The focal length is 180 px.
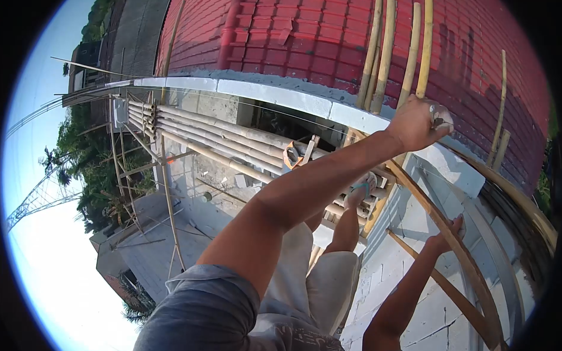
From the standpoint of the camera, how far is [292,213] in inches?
10.04

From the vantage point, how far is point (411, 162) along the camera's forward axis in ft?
4.492

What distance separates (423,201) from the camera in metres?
0.272

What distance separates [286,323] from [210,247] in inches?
6.68

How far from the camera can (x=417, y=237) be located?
2.599 feet

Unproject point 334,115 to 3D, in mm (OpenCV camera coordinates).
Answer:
(198, -222, 638)

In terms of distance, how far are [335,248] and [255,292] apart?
56.1cm

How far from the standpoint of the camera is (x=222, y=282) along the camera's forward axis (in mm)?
143

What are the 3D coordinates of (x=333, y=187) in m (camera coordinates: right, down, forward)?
(0.078, 0.018, 0.266)

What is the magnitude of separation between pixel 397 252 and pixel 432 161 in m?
0.802

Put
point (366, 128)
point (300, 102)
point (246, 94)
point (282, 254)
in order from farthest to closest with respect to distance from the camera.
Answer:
point (246, 94) → point (300, 102) → point (366, 128) → point (282, 254)

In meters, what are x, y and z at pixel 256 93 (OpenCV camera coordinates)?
(-0.106, -0.357, 0.735)

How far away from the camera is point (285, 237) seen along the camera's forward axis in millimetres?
594

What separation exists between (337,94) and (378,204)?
36.02 inches

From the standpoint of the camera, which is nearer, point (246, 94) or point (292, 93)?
point (292, 93)

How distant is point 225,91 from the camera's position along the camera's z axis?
0.814 meters

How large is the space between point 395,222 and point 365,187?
0.683 meters

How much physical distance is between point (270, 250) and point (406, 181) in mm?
319

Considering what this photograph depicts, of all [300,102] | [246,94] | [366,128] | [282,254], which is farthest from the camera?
[246,94]

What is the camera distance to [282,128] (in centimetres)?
573.3

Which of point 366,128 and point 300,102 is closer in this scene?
point 366,128

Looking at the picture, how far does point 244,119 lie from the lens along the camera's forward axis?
2534mm
